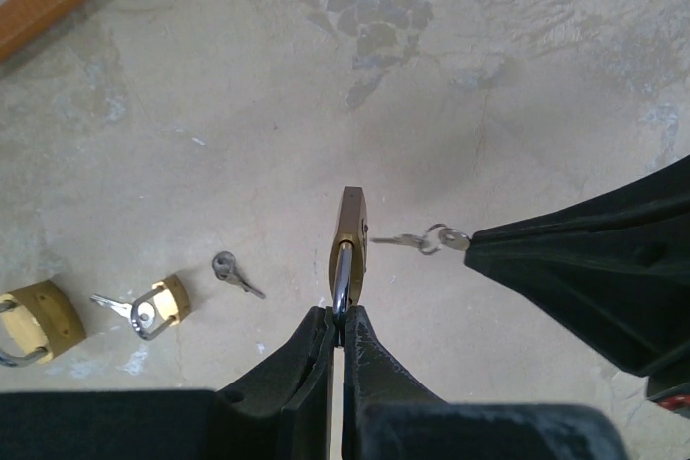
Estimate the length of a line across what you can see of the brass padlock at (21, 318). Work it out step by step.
Physical size ≈ 4.6 cm
Edge pixels: (6, 293), (47, 360)
Size in pixels = sqrt((47 - 6)^2 + (360 - 293)^2) = 79 px
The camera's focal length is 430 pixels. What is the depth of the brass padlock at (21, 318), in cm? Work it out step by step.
Distance from the camera = focal length * physical size / size in pixels = 430 * 4.6 / 79 = 25.0 cm
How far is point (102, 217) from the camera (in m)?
0.29
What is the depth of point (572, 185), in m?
0.33
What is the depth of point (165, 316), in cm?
27.5
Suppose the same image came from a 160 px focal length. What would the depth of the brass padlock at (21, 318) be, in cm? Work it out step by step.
Distance from the camera = focal length * physical size / size in pixels = 160 * 4.6 / 79 = 9.3 cm
